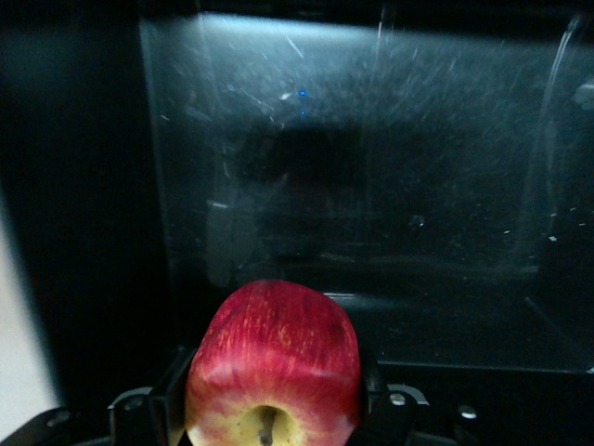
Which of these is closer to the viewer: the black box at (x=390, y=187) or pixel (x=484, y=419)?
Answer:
pixel (x=484, y=419)
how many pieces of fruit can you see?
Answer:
There is one piece of fruit.
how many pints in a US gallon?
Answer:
There are 8 US pints in a US gallon.
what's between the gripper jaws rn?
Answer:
a red apple
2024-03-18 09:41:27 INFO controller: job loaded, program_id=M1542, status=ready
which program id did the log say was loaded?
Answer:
The loaded program id was M1542.
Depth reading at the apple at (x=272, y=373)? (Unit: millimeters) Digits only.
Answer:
115
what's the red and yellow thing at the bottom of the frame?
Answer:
It's an apple.
